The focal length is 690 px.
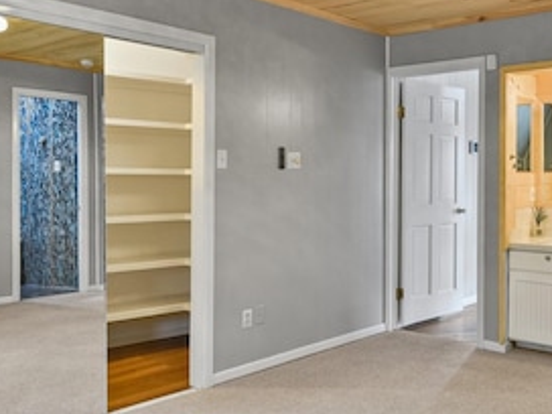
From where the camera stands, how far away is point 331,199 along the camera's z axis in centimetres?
483

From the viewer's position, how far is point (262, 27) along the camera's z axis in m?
4.33

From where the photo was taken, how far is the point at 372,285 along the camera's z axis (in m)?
5.19

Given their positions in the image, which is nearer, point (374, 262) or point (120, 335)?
point (120, 335)

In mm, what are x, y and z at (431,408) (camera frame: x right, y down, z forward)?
(805, 1039, 3517)

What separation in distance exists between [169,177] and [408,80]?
2131 millimetres

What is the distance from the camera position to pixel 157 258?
4.22 metres

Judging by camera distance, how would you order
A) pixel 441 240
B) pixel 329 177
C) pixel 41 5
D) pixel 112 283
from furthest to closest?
1. pixel 441 240
2. pixel 329 177
3. pixel 112 283
4. pixel 41 5

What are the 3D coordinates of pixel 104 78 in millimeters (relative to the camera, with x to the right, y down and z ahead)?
(-881, -693, 3877)

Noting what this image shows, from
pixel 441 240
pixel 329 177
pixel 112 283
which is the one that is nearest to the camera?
pixel 112 283

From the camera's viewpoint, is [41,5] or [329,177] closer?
[41,5]

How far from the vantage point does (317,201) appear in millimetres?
4727

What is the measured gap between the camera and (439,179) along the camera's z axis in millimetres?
5614

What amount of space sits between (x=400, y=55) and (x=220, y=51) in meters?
1.66

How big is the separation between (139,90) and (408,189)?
227 cm

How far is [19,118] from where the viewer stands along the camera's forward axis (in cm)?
373

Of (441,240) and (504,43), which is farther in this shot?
(441,240)

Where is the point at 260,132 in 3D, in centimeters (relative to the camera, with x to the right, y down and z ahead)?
(-8, -46, 434)

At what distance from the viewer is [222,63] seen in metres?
4.10

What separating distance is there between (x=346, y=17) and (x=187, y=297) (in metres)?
2.17

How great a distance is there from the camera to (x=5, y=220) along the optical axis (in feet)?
12.1

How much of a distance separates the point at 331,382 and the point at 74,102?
6.85 ft

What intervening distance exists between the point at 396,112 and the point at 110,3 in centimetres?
239
